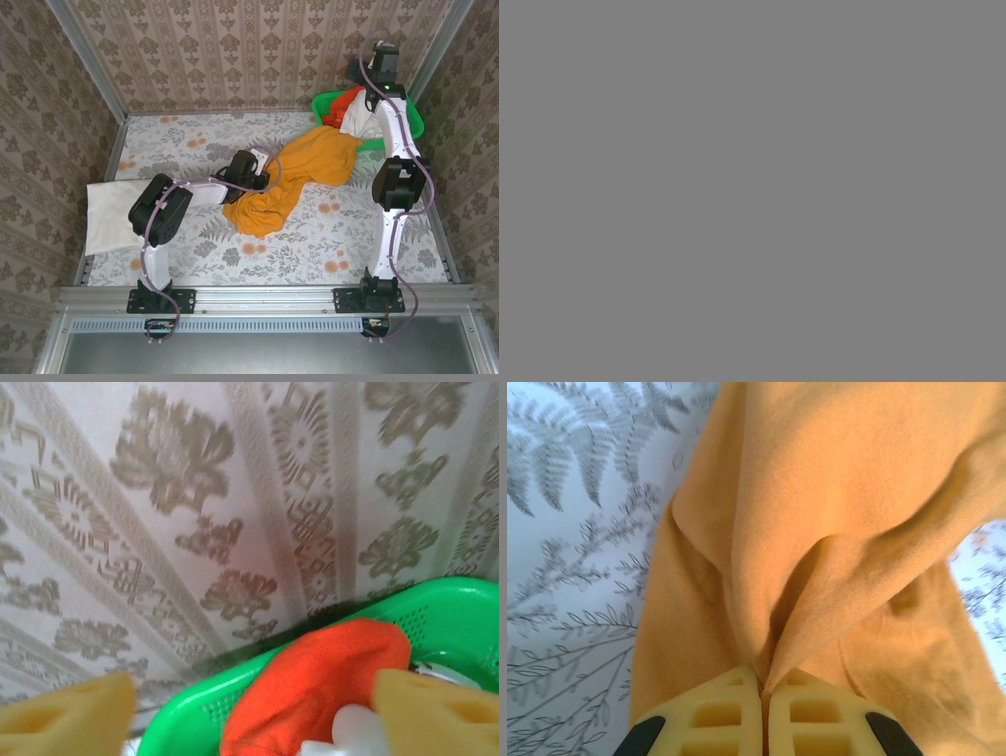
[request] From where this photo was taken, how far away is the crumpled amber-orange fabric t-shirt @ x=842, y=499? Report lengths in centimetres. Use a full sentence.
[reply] The camera sees the crumpled amber-orange fabric t-shirt @ x=842, y=499 at a depth of 10.0 cm.
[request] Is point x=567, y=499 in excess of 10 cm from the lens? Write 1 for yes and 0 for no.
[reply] 1
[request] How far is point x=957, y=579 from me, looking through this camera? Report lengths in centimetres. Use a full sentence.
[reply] Point x=957, y=579 sits 17.8 cm from the camera.
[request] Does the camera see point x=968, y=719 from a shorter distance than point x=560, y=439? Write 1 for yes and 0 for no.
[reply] 1
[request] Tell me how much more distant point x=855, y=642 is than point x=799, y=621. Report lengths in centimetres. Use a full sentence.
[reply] How much farther point x=855, y=642 is than point x=799, y=621 from the camera: 5.5 cm.
